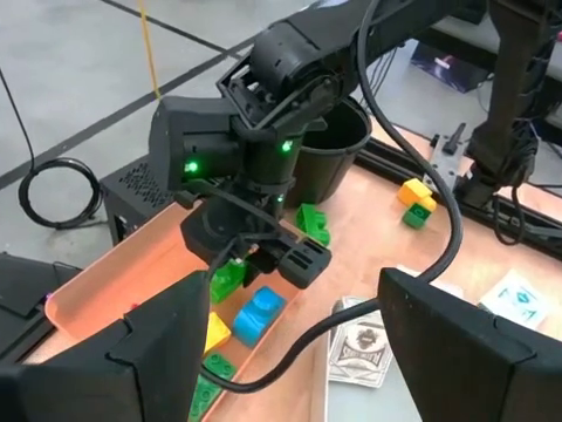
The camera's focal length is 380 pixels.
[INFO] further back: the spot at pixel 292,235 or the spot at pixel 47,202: the spot at pixel 47,202
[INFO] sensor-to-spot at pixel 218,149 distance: 29.0 centimeters
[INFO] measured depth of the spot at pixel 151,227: 44.1 centimeters
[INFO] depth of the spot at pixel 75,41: 251.2 centimeters
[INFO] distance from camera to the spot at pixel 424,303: 8.3 centimeters
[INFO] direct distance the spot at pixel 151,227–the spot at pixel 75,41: 269.7 centimeters
